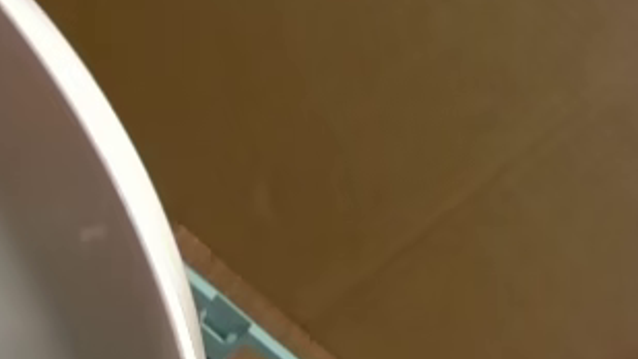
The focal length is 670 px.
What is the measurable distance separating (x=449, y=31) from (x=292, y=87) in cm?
11.7

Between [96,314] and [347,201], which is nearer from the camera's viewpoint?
[96,314]

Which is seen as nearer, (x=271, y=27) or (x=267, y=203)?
(x=271, y=27)

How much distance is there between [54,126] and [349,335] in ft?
1.688

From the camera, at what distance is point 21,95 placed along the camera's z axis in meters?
0.095

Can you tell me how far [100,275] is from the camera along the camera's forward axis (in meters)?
0.103

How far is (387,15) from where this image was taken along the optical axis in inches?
18.46

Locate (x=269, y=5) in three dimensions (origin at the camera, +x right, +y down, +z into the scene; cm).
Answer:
(-3.7, -12.6, 48.4)

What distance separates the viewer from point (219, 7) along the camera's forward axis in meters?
0.492

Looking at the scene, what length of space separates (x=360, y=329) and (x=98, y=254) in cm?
49.8

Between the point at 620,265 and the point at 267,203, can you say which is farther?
the point at 267,203

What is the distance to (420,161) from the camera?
0.507 m

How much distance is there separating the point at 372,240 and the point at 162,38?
229 millimetres

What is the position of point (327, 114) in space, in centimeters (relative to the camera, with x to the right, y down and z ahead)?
(0.4, -4.8, 50.8)

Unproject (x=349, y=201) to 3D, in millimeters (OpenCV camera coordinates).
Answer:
(22, 17, 533)

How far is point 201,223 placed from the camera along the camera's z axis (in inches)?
22.65

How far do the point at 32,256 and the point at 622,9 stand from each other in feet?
1.374

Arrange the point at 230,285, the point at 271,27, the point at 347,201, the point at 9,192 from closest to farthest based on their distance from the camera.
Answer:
the point at 9,192 → the point at 271,27 → the point at 347,201 → the point at 230,285

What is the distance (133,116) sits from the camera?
21.55 inches

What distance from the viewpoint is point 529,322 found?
54.1 centimetres

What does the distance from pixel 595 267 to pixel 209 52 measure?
0.319 m

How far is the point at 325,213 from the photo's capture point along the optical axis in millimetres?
542

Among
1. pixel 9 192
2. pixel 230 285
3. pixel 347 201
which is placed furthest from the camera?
pixel 230 285
